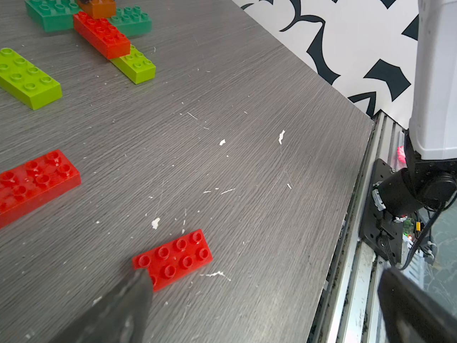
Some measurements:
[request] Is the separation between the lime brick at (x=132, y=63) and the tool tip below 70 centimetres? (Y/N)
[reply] Y
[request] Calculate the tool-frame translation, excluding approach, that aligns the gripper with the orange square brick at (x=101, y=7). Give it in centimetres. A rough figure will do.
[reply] The sideways and vertical offset from the gripper's axis to the orange square brick at (x=101, y=7) is 21 centimetres left and 10 centimetres up.
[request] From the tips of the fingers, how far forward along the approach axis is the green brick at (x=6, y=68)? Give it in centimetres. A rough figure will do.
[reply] Around 19 centimetres to go.
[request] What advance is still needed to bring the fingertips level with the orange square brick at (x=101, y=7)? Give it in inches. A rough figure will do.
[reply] Still 11 inches.
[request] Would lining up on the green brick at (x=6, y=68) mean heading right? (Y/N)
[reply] N
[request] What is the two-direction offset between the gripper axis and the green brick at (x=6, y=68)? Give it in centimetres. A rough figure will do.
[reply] The in-plane displacement from the gripper axis to the green brick at (x=6, y=68) amounts to 26 centimetres left and 5 centimetres up.
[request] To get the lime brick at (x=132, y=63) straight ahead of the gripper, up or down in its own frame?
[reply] To aim directly at the lime brick at (x=132, y=63), the end effector must shift, in its own frame, up.
